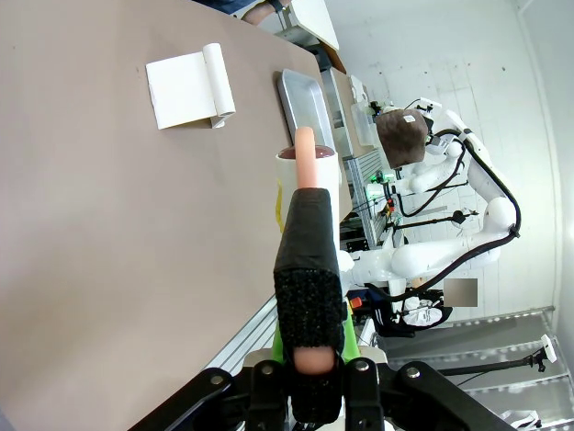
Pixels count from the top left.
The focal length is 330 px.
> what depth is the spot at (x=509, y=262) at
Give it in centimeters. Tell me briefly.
The spot at (x=509, y=262) is at a depth of 336.2 centimeters.
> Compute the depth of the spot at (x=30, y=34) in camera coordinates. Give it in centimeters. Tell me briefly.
The spot at (x=30, y=34) appears at a camera distance of 25.5 centimeters.
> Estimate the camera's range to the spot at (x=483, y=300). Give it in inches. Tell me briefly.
Seen from the camera, the spot at (x=483, y=300) lies at a depth of 143.0 inches.
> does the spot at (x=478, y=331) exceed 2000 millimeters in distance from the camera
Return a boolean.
true
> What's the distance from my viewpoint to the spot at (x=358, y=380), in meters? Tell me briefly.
In camera coordinates, the spot at (x=358, y=380) has a depth of 0.092 meters.
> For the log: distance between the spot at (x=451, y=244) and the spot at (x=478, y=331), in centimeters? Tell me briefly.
From the spot at (x=451, y=244) to the spot at (x=478, y=331) it is 357.7 centimeters.
